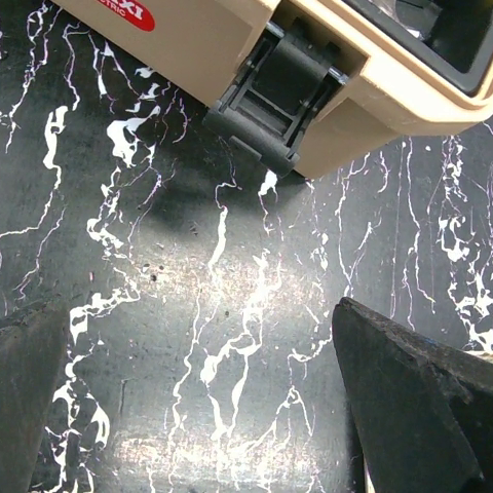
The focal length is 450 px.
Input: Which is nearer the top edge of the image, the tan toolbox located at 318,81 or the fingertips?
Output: The tan toolbox located at 318,81.
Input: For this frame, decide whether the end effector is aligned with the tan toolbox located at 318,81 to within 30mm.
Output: No.
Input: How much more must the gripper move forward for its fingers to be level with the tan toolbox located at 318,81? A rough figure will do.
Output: 13cm.
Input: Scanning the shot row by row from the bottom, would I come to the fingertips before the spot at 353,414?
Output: No.
